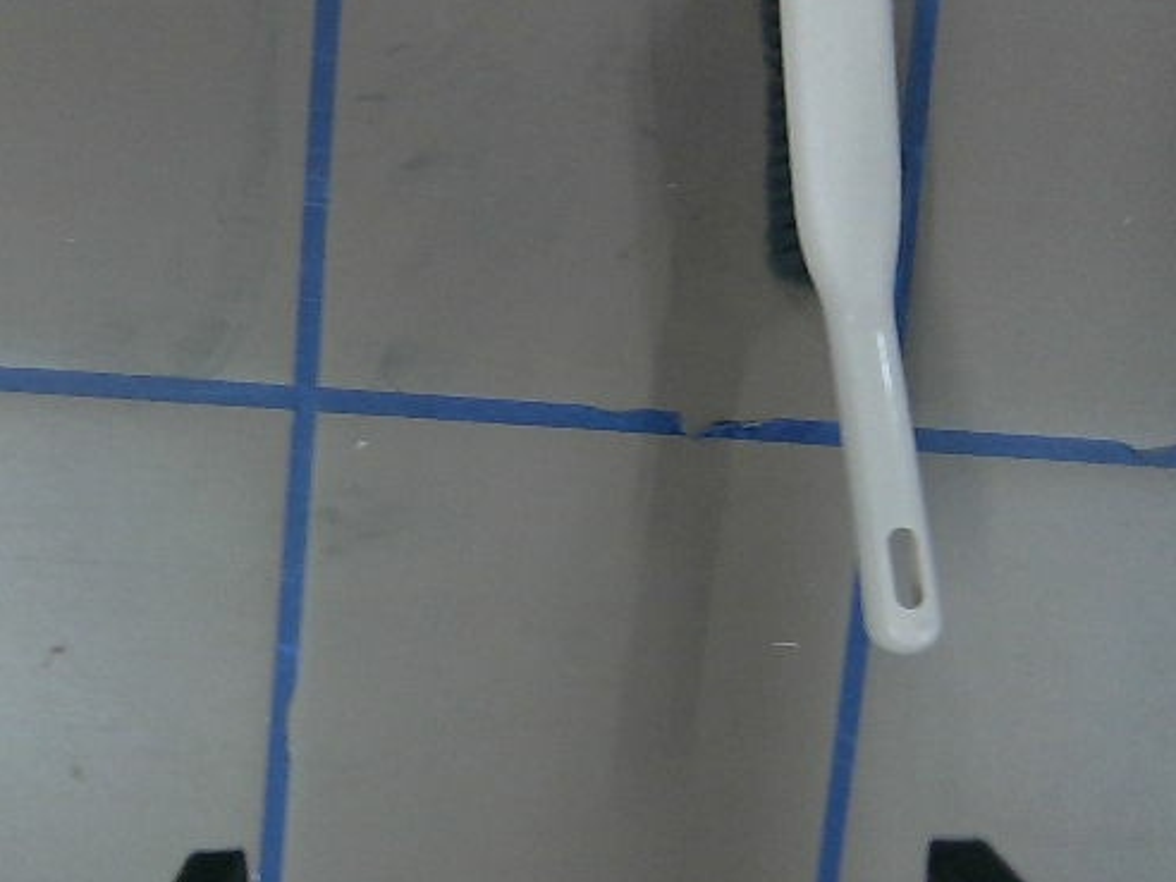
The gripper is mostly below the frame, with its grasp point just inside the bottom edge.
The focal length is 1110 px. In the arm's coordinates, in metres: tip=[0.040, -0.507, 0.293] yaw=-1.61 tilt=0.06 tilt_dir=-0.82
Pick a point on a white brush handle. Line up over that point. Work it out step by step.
White brush handle: at (895, 558)
Spot straight below the gripper: (501, 574)
Gap right in the picture ≈ 0.138 m
Gap up in the picture ≈ 0.012 m
Picture right, in the arm's axes = (cos(yaw), sin(yaw)) = (cos(-1.61), sin(-1.61)) = (-0.039, -0.999)
Picture up, in the arm's axes = (-sin(yaw), cos(yaw)) = (0.999, -0.039)
Move = gap right * picture right + gap up * picture up = 0.138 * (-0.039, -0.999) + 0.012 * (0.999, -0.039) = (0.007, -0.138) m
New position = tip + move = (0.040, -0.507) + (0.007, -0.138) = (0.047, -0.645) m
Length of the move = sqrt(0.007^2 + (-0.138)^2) = 0.138 m
Lined up before the move (within 0.02 m)? 0.138 >= 0.02, so no
